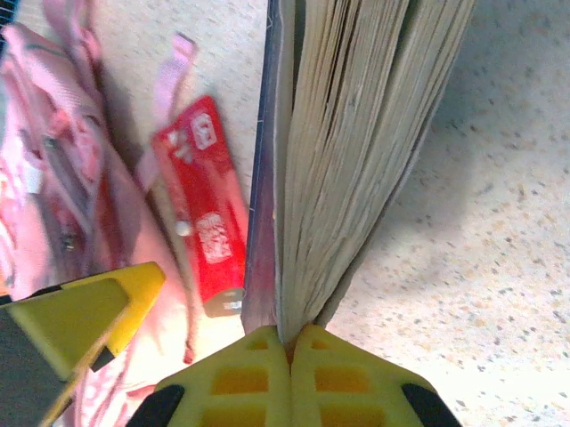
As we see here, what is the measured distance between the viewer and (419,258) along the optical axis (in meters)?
0.176

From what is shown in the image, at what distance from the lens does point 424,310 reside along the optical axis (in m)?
0.178

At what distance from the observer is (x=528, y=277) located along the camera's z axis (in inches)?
5.80

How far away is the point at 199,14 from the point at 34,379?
248 mm

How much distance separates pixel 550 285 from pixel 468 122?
0.077 meters

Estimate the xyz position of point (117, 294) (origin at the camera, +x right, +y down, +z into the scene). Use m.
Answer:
(-0.074, 0.034, 0.152)

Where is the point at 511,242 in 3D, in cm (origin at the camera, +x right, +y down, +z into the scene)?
(9.8, 1.1, 15.0)

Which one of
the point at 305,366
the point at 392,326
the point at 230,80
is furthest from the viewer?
the point at 230,80

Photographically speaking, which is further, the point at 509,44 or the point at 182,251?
the point at 182,251

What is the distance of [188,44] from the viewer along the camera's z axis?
0.266 meters

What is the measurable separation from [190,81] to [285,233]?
0.755 ft

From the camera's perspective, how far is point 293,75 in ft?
0.264

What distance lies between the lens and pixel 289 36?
79 millimetres

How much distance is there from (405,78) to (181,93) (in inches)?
9.33

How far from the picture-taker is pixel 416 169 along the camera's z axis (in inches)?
6.75

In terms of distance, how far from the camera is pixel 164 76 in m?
0.289

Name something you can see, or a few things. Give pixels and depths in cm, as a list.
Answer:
- book (356, 124): 8.4 cm
- student bag (49, 169): 31.4 cm
- red packet (201, 209): 27.1 cm

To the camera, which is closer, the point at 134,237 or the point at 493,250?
the point at 493,250
